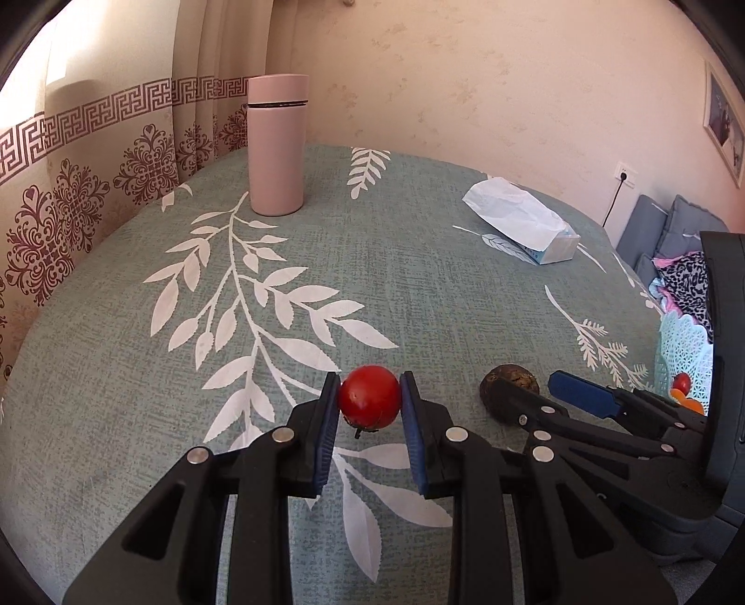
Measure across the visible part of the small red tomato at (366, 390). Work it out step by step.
True span ≈ 2.7 cm
Opposite edges: (356, 368), (384, 428)
Span in pixels = √((384 − 356)² + (428 − 368)²) = 66 px
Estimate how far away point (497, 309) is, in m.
0.234
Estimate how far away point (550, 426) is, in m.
0.094
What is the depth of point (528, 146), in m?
0.861
